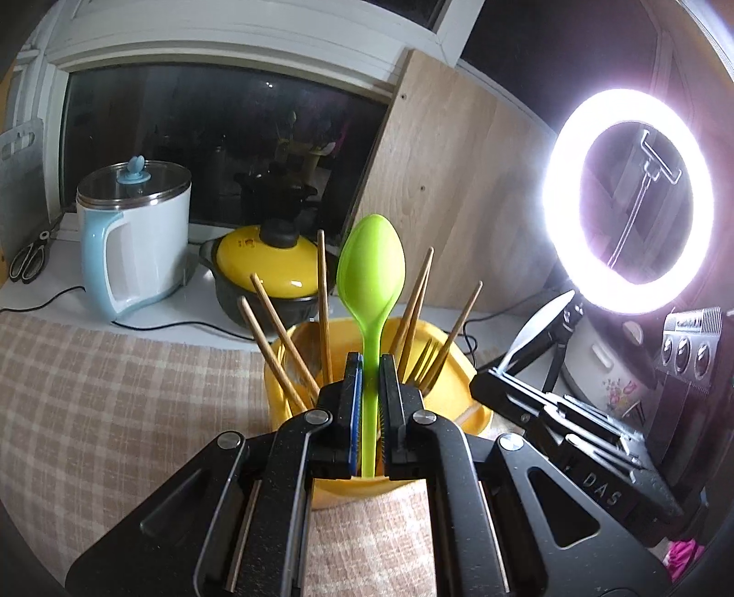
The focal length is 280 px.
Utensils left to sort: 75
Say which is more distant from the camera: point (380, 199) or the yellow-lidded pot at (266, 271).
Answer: Point (380, 199).
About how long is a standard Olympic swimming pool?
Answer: An Olympic swimming pool is 50 metres long.
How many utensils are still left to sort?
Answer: There are 75 utensils left to sort.
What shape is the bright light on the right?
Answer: A ring
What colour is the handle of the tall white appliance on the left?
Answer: The handle is light blue.
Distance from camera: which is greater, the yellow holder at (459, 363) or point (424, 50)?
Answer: Point (424, 50).
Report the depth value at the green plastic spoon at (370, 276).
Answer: 5.3 inches.
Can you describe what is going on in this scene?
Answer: A black gripper is holding a green spoon over a yellow container that has chopsticks and other utensils in it. Around it on a counter by a dark window are a white kettle-like appliance, a pot and a lit lamp, with a checked cloth in front.
